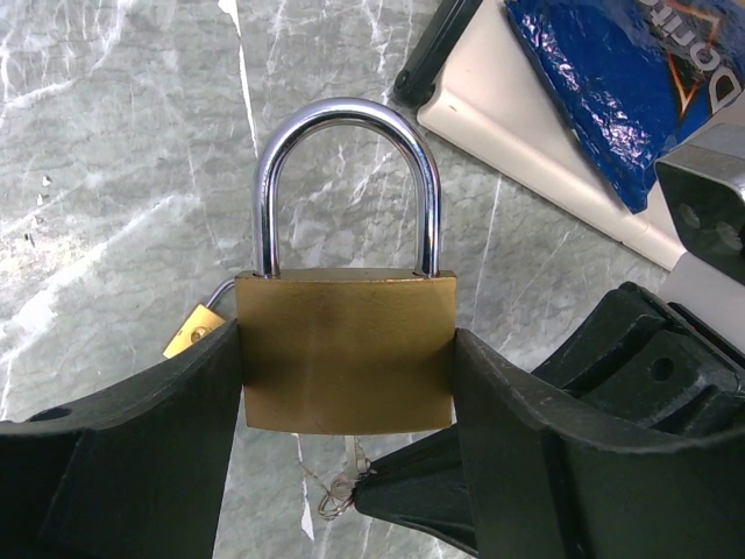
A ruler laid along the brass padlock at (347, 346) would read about 4 inches.
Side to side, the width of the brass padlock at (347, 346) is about 2 inches.
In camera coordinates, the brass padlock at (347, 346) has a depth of 5 inches.
